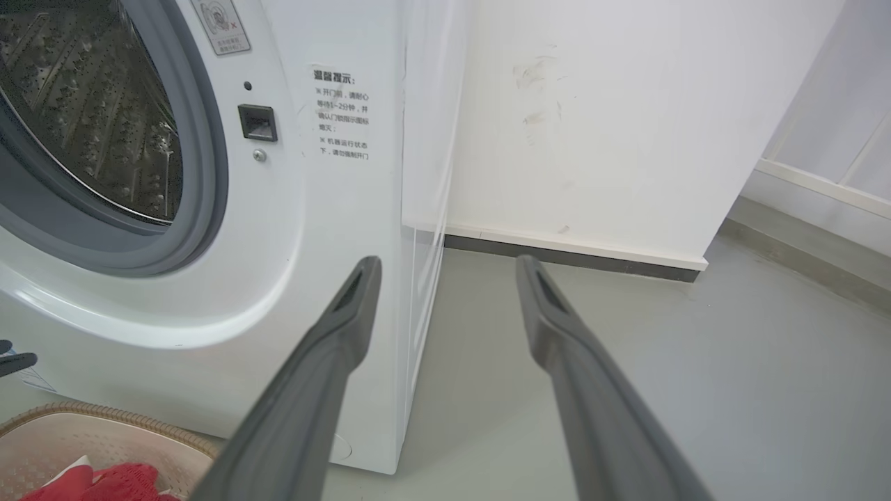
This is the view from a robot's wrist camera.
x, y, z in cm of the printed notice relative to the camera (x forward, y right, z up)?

[19.1, -5.7, 8.2]

